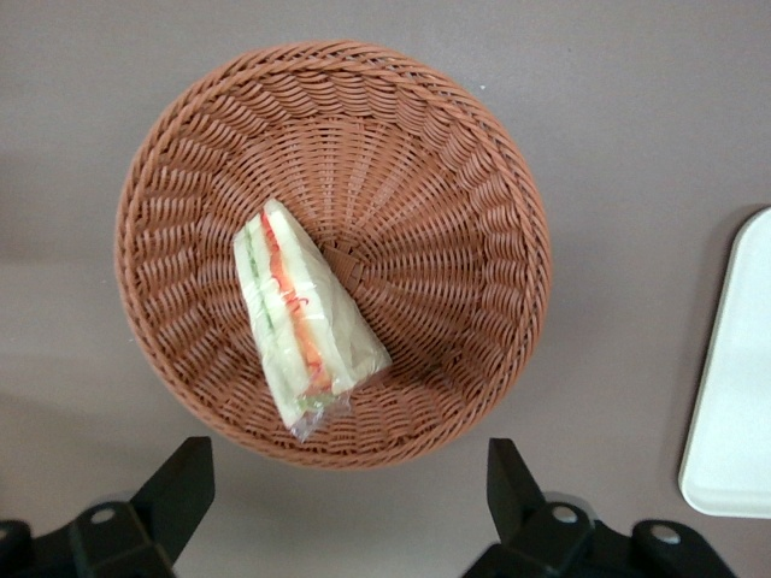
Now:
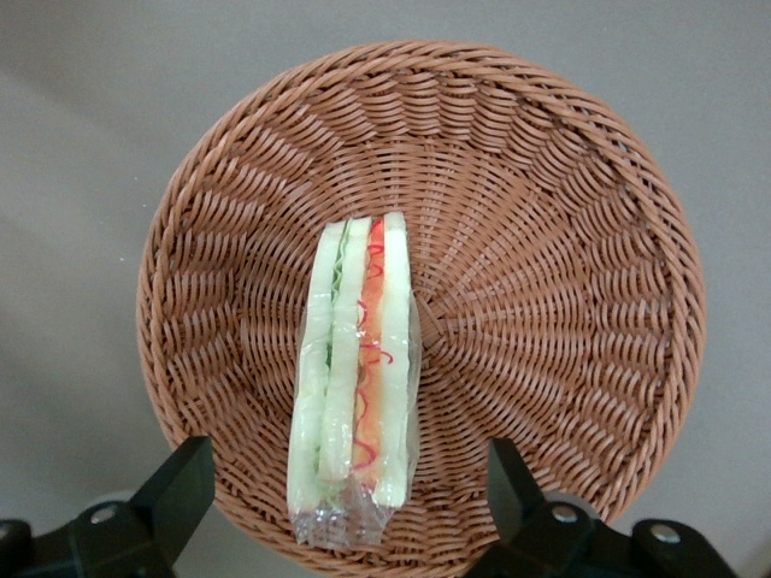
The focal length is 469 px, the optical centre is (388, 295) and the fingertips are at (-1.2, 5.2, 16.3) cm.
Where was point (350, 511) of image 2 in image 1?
[324, 408]
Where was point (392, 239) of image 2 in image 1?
[275, 220]
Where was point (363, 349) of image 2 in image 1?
[288, 305]
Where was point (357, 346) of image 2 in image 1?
[283, 305]
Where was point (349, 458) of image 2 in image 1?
[307, 376]
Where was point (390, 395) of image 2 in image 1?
[314, 324]
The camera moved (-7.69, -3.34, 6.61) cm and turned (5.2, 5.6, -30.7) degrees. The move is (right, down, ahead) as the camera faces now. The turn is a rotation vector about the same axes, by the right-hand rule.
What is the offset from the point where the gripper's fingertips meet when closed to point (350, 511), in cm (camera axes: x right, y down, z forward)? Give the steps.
Same point in image 1: (324, 408)
Lens distortion: small
With the camera's turn undone = (324, 408) rotated by (-5.2, -5.6, 30.7) degrees = (214, 392)
Disparity in x = 214 - 350 = -136 px
Pixels from centre = 214 - 388 = -174 px
Depth = (focal length * move right - pixels from centre * move ahead) / disparity = (469 * (-7.69) - (-174) * 6.61) / (-136) = (-3606.61 - (-1150.14)) / (-136) = -2456.47 / (-136) = 18.1 cm
Right of the camera = (x - centre x) * depth / focal length = (350 - 388) * 18.1 / 469 = -1.5 cm
Down from the camera = (y - centre y) * depth / focal length = (511 - 295) * 18.1 / 469 = 8.3 cm
From the fingertips = (right, down, depth) - fingertips = (-1.5, 8.3, 18.1) - (-1.2, 5.2, 16.3) = (-0.3, 3.1, 1.8) cm
Between the fingers? no
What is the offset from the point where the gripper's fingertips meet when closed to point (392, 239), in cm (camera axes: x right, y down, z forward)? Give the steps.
Same point in image 1: (275, 220)
Lens distortion: small
With the camera's turn undone = (275, 220) rotated by (-5.2, -5.6, 30.7) degrees = (274, 201)
Disparity in x = 274 - 392 = -118 px
Pixels from centre = 274 - 388 = -114 px
Depth = (focal length * move right - pixels from centre * move ahead) / disparity = (469 * (-7.69) - (-114) * 6.61) / (-118) = (-3606.61 - (-753.54)) / (-118) = -2853.07 / (-118) = 24.2 cm
Right of the camera = (x - centre x) * depth / focal length = (392 - 388) * 24.2 / 469 = 0.2 cm
Down from the camera = (y - centre y) * depth / focal length = (239 - 295) * 24.2 / 469 = -2.9 cm
From the fingertips = (right, down, depth) - fingertips = (0.2, -2.9, 24.2) - (-1.2, 5.2, 16.3) = (1.4, -8.1, 7.9) cm
Between the fingers? no
